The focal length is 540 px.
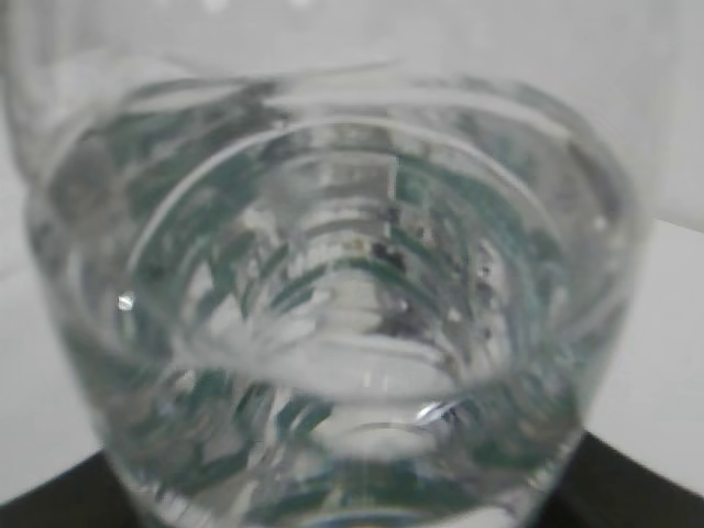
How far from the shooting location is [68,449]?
0.33 meters

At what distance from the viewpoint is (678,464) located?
1.096 feet

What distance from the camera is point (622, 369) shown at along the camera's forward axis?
1.285ft

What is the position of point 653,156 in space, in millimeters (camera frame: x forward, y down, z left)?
(522, -83, -287)

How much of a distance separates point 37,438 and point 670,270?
0.51 m

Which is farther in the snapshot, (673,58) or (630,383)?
(673,58)

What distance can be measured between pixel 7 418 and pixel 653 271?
1.683 ft

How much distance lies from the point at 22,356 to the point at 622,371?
1.410 ft

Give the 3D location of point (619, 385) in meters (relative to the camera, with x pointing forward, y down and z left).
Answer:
(0.380, 0.099, -0.186)

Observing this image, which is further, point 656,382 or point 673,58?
point 673,58

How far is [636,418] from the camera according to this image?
1.181 ft

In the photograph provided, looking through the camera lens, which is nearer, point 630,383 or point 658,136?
point 630,383

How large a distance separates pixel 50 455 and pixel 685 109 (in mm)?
562

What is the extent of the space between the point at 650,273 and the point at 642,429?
17.2 cm

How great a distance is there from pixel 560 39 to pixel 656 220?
0.672ft

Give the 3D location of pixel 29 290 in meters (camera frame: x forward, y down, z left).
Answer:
(0.443, 0.039, 0.265)

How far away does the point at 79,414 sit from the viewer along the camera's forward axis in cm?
35.3

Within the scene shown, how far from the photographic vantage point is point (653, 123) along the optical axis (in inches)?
19.90

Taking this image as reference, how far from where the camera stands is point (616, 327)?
0.42 m

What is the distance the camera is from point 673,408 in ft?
1.20

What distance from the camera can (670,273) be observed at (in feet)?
1.57
